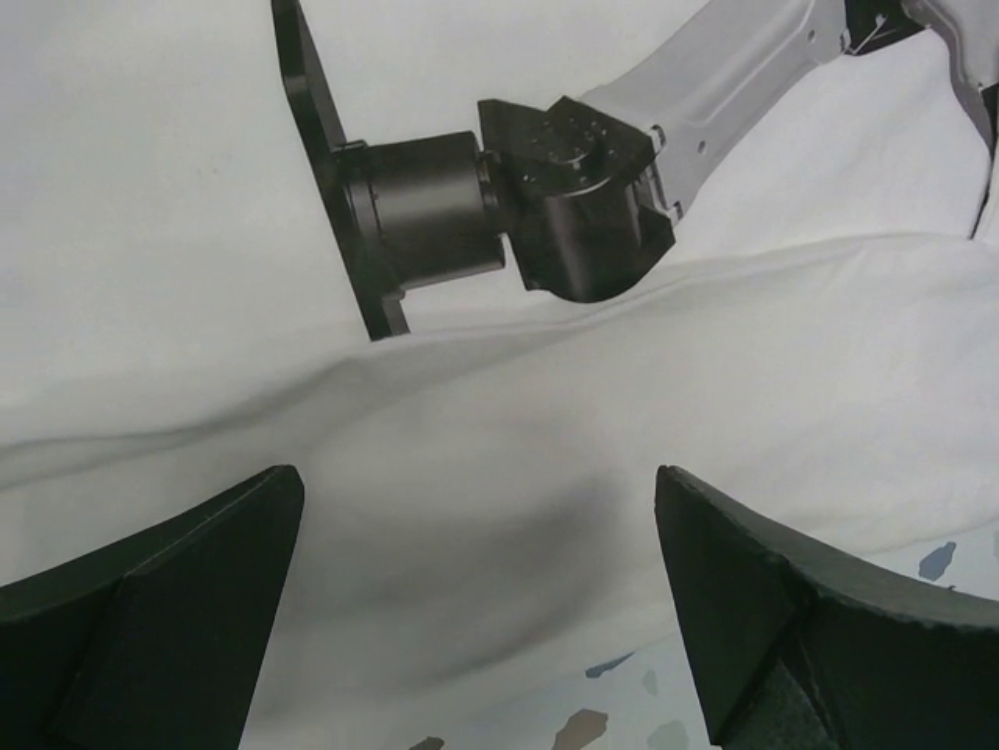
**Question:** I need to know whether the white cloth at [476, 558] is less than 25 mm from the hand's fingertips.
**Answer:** No

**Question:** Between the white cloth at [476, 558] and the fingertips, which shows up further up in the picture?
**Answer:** The fingertips

